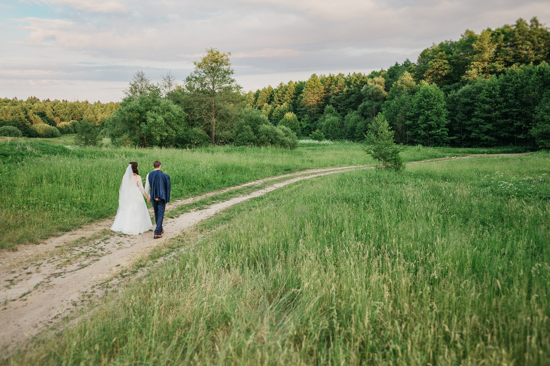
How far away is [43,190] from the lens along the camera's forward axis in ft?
32.2

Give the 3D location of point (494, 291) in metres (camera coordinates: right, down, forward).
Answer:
(2.88, 1.42, 3.52)

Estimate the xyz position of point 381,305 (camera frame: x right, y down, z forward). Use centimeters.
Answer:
(127, 147, 321)

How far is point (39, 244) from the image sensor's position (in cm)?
677

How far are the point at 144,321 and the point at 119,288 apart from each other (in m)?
1.86

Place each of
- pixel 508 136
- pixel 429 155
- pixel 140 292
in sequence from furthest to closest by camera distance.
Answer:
pixel 508 136
pixel 429 155
pixel 140 292

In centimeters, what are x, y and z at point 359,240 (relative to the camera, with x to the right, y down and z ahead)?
(183, 124, 580)

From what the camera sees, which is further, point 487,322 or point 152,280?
point 152,280

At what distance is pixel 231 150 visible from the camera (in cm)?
2880

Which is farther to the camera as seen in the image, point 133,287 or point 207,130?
point 207,130

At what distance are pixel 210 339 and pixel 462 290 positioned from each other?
10.5ft

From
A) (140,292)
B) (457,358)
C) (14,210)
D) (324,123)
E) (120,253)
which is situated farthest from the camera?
(324,123)

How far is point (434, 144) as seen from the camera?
51.0m

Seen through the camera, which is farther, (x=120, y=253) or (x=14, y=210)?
(x=14, y=210)

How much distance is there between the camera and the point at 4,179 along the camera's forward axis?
32.6ft

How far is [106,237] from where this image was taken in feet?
24.6

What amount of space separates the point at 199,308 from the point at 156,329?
1.73ft

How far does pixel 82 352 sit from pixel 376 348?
118 inches

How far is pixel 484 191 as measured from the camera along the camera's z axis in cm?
1045

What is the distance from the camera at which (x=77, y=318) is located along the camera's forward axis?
386cm

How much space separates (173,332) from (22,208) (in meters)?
8.66

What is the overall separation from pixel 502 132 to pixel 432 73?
73.1ft

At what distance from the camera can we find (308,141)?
2448 inches
